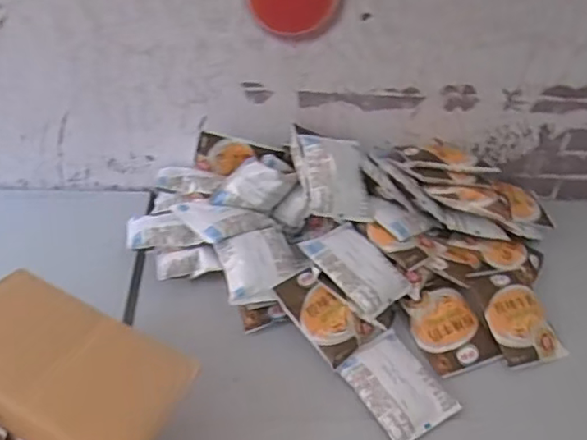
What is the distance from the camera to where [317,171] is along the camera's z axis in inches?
32.14

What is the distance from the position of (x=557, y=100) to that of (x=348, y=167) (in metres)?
0.33

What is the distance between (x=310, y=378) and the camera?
724 mm

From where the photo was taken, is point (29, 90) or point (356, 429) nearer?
point (356, 429)

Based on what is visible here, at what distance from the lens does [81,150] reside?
0.90 m

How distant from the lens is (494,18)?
2.577 ft

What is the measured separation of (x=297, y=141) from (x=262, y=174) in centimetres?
7.7

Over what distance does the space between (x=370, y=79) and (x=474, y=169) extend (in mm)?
194

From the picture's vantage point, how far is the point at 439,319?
78.5 cm

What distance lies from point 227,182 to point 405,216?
0.26 m

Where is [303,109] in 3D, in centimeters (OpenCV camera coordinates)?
(1.4, -15.9, 86.4)

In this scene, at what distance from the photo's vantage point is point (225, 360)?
0.75m

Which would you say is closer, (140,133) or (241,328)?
(241,328)

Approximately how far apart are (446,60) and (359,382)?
0.45 metres

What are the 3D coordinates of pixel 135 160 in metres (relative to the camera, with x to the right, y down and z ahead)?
(-0.243, -0.091, 0.913)

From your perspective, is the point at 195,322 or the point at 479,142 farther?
the point at 479,142

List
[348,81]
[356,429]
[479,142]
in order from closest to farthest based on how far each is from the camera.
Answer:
[356,429]
[348,81]
[479,142]

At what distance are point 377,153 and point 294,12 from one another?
0.26 meters

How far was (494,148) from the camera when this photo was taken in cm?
93.8

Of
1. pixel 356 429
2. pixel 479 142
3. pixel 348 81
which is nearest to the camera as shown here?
pixel 356 429

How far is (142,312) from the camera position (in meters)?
0.77

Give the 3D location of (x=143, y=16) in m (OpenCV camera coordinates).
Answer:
(-0.190, -0.257, 0.753)

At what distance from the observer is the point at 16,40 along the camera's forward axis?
0.77 meters
